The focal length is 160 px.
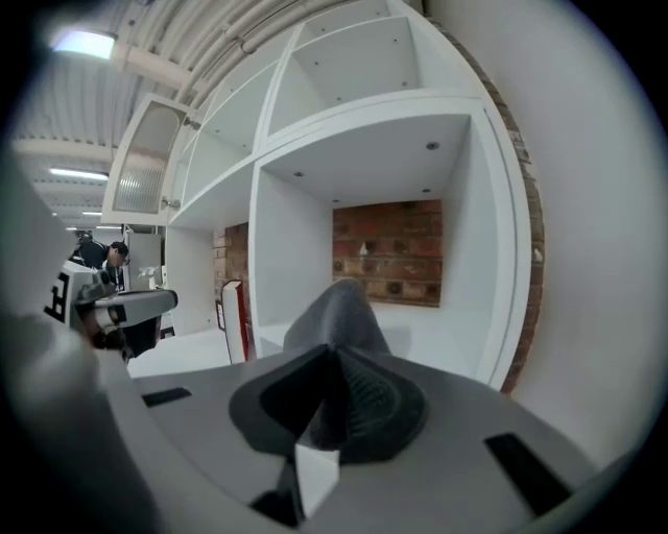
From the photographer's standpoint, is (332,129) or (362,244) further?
(362,244)

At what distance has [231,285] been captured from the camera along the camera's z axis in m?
0.459

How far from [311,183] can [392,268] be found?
301 millimetres

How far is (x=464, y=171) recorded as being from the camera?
0.132 metres

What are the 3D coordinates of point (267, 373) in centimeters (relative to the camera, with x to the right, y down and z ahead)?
(-3.2, 5.0, 6.2)

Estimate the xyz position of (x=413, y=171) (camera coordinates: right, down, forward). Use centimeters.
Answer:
(11.3, -13.9, 19.6)

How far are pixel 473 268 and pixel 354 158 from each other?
0.192 metres

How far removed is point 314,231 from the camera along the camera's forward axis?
0.324 metres

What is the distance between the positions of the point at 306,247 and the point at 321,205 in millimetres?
116

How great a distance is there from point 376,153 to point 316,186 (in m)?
0.126

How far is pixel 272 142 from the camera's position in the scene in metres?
0.178

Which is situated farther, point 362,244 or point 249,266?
point 362,244

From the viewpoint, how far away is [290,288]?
0.263m

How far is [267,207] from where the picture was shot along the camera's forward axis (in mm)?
210

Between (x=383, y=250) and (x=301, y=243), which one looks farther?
(x=383, y=250)

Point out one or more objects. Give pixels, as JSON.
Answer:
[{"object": "ceiling", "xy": [203, 42]}, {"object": "lit strip light", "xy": [80, 43]}]

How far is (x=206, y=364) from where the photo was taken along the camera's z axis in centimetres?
39.7

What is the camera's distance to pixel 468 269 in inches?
6.09
